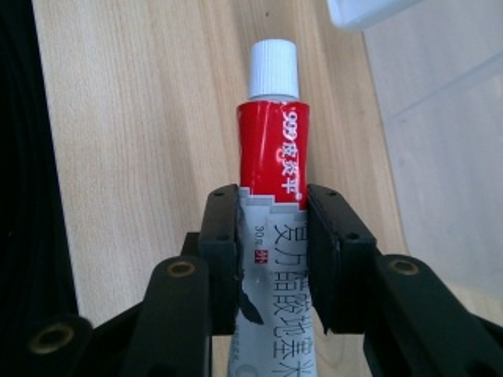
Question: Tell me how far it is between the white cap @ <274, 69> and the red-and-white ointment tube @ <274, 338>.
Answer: approx. 6.8 cm

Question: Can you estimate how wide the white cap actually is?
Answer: approx. 1.2 cm

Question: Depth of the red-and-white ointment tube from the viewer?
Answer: approx. 8.6 cm

